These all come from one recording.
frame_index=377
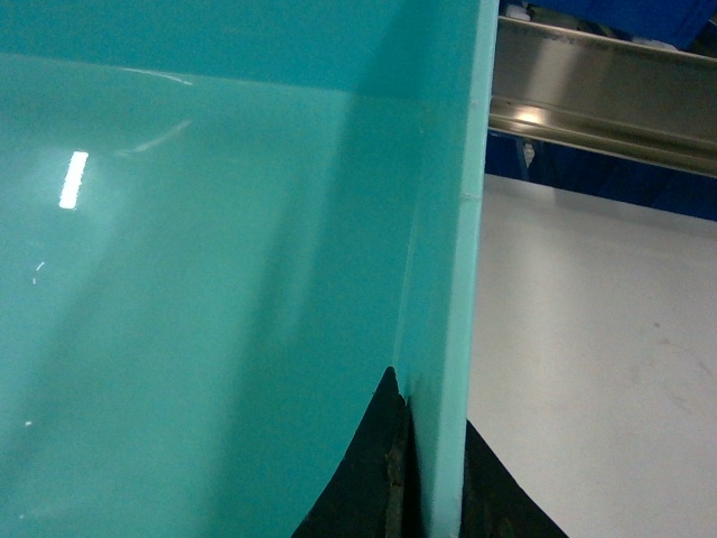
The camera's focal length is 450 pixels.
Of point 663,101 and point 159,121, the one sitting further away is point 663,101.
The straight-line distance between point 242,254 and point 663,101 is 0.378 metres.
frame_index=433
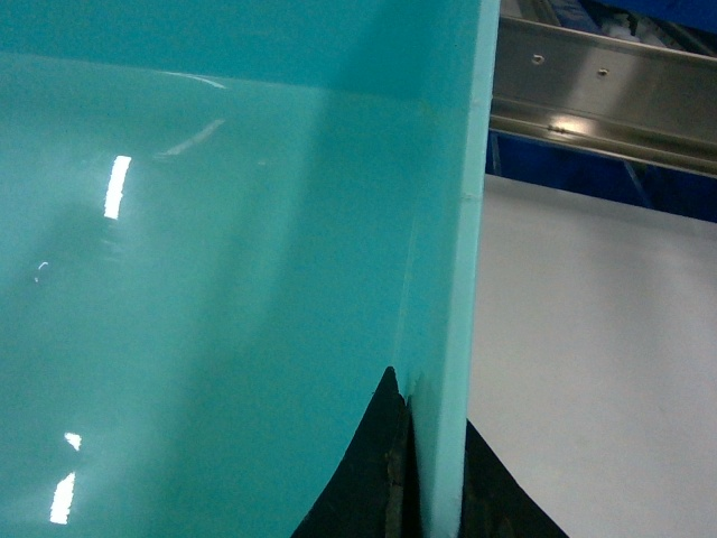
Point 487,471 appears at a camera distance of 0.069 metres.
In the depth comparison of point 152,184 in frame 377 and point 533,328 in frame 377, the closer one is point 152,184 in frame 377.
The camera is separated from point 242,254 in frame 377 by 0.178 metres.
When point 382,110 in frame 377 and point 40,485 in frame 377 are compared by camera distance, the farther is point 382,110 in frame 377.
